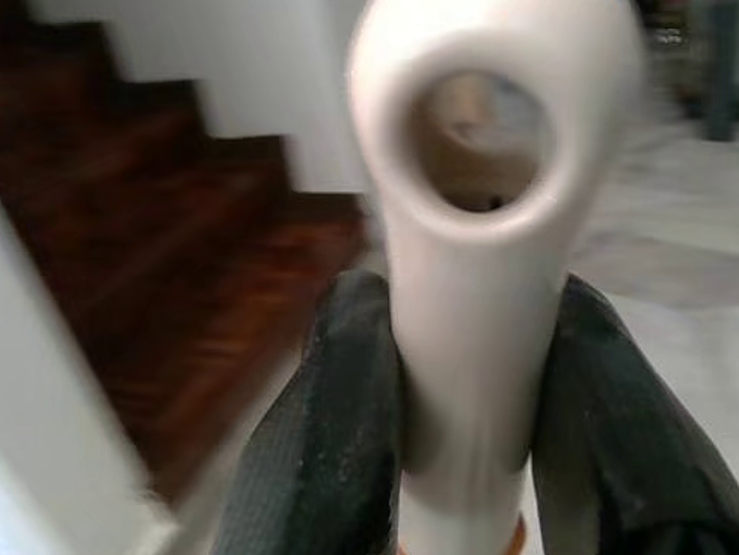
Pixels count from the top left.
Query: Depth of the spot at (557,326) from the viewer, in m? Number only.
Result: 0.079
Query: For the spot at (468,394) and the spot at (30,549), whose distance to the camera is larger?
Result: spot at (30,549)
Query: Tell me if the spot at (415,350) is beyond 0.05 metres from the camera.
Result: Yes
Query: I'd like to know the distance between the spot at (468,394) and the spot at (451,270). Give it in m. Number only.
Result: 0.018
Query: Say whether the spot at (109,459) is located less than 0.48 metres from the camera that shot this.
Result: No
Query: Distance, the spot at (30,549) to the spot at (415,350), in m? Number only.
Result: 0.951
